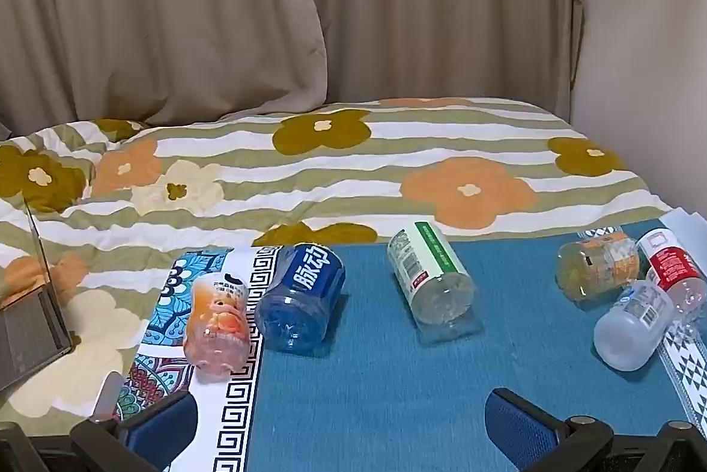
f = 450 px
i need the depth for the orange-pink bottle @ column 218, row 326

Maybe 355 mm.

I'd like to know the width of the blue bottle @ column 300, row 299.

Around 61 mm across.

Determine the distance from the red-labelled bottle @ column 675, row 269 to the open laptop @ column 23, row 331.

About 1003 mm, straight-line.

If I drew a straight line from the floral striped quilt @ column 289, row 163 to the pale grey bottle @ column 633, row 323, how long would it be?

~889 mm

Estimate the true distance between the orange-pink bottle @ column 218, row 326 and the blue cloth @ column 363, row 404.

Around 134 mm, point to point.

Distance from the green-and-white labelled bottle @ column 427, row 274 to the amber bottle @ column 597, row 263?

Around 173 mm.

